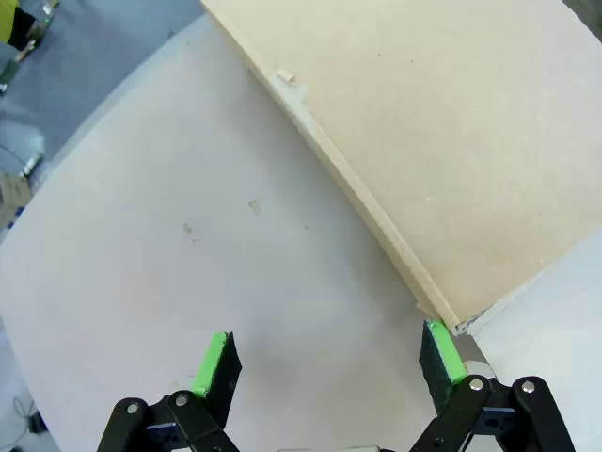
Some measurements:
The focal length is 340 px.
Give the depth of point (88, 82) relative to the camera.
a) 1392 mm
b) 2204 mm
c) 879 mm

a) 1392 mm

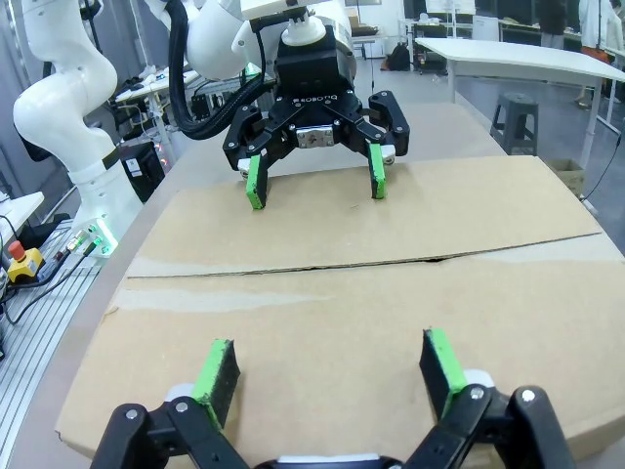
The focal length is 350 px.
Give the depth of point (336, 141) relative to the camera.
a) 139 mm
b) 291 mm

b) 291 mm

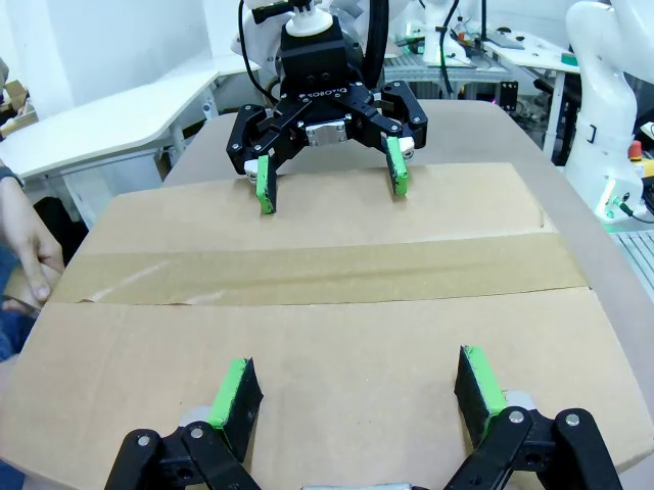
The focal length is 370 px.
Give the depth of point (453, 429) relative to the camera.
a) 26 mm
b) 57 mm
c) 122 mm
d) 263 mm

c) 122 mm

